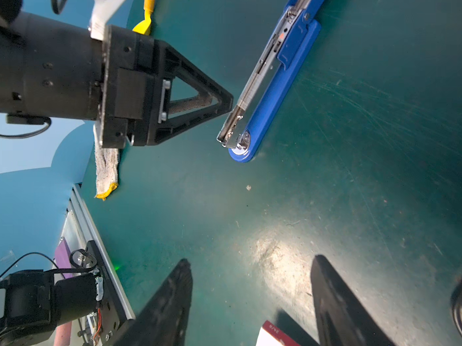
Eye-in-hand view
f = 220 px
### Before grasping the blue stapler at (297, 29), what lateral and vertical alignment move is needed? Report lengths in cm. Roughly is fine.
right by 5, up by 8

### How far forward along the gripper's pointing direction does the blue stapler at (297, 29) sit relative to the gripper's fingertips? Report lengths in cm. Roughly is fine. Just the number.
15

